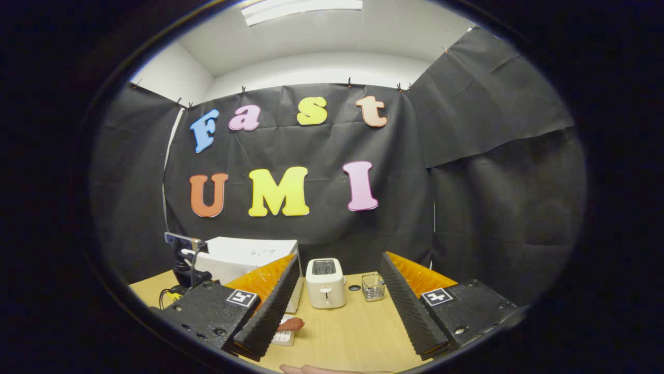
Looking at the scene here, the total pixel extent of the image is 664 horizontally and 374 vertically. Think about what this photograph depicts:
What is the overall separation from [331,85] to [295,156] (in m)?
0.708

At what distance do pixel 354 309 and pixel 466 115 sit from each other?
1.050 m

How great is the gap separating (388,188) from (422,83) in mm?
867

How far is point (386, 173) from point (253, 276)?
924mm

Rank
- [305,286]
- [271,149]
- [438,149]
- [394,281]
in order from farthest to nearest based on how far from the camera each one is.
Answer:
[271,149]
[438,149]
[305,286]
[394,281]

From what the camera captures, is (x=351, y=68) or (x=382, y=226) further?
(x=351, y=68)

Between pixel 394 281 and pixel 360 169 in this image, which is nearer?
pixel 394 281

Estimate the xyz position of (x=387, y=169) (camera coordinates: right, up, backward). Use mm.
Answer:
(311, 139, -932)

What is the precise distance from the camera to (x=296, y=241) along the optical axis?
0.676 m

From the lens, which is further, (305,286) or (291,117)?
(291,117)

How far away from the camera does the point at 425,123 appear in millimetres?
874

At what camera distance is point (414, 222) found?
0.874 meters

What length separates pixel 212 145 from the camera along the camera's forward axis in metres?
0.869

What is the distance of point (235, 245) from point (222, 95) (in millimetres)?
1297

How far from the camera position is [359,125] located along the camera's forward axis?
0.974 meters

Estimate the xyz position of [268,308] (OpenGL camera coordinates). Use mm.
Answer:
(-35, -72, -63)

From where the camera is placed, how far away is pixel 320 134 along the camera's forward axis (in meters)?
0.961

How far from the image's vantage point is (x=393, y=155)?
3.106 ft

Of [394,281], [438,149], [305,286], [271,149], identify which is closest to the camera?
[394,281]

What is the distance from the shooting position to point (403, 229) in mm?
879

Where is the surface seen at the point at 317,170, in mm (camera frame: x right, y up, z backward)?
(-99, 132, -936)

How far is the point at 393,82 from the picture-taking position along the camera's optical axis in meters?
1.070

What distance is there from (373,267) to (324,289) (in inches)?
19.88
